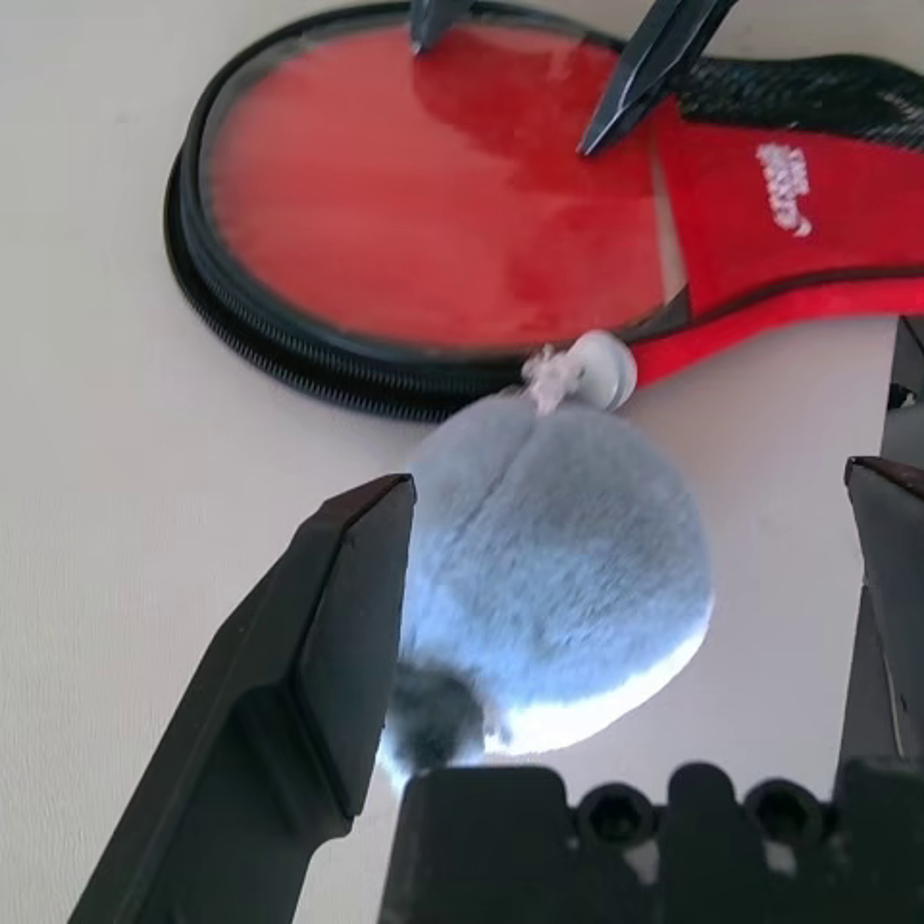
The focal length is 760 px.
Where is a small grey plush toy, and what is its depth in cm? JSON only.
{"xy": [561, 588], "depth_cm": 14.5}
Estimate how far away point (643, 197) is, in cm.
26.6
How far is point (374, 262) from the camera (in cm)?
24.5
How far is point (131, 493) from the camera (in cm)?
20.5
